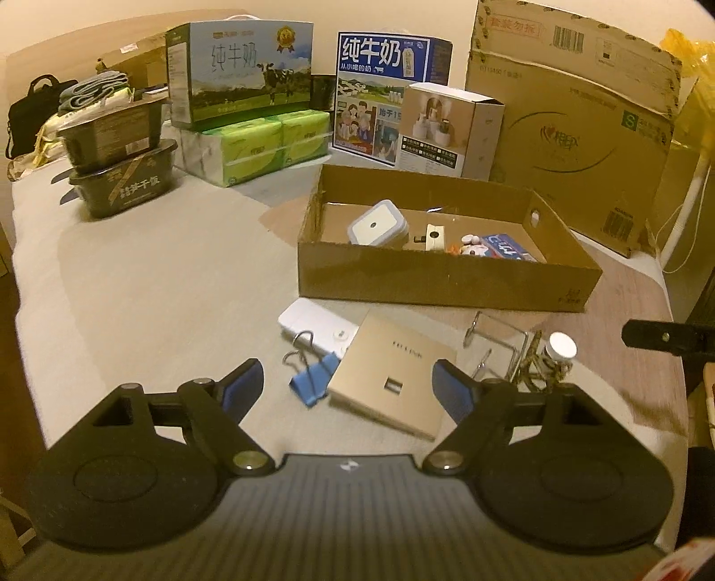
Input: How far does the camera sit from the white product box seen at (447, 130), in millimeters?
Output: 460
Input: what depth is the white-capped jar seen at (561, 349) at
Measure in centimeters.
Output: 25.0
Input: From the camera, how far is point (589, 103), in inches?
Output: 15.1
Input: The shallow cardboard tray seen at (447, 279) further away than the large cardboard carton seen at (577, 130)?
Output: No
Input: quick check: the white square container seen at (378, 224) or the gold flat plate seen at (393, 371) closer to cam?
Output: gold flat plate
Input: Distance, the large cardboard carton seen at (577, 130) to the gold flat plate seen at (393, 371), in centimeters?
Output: 51.1
